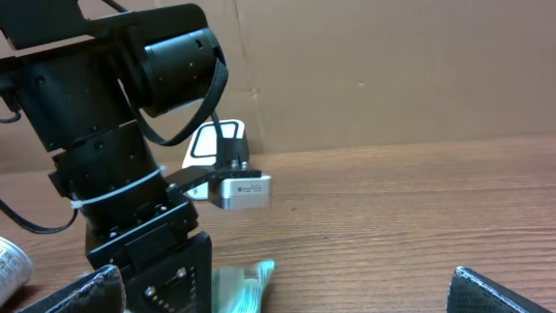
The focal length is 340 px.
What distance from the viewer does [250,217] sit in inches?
18.47

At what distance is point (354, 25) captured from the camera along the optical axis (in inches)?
21.27

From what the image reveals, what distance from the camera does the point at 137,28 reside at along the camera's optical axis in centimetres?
20.9

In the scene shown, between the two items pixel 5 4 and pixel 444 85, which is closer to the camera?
pixel 5 4

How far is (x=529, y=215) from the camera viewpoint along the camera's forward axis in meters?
0.380

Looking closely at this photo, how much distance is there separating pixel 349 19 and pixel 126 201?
1.510ft

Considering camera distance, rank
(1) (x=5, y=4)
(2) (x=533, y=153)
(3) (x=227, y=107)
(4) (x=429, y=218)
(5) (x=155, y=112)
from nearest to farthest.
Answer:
1. (1) (x=5, y=4)
2. (5) (x=155, y=112)
3. (4) (x=429, y=218)
4. (2) (x=533, y=153)
5. (3) (x=227, y=107)

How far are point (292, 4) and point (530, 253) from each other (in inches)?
18.36

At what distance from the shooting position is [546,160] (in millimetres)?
481

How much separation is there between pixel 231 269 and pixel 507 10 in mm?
534

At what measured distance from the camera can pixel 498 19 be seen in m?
0.499

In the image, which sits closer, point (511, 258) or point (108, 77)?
point (108, 77)

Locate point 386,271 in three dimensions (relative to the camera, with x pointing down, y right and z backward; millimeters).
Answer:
(117, 112, -340)

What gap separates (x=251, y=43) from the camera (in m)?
0.582

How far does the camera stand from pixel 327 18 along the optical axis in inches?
21.40

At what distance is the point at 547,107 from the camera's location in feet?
1.758

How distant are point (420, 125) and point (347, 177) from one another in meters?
0.177

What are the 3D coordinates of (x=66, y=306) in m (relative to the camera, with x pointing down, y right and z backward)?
(0.032, -0.045, -0.072)

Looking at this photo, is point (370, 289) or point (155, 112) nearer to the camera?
point (155, 112)

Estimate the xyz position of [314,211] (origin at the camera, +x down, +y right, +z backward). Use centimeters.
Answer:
(7.5, 4.9, -45.5)

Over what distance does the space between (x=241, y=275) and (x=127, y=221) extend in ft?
0.424

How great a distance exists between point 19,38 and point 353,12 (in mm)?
474

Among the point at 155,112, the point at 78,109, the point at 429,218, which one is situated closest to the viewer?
the point at 78,109
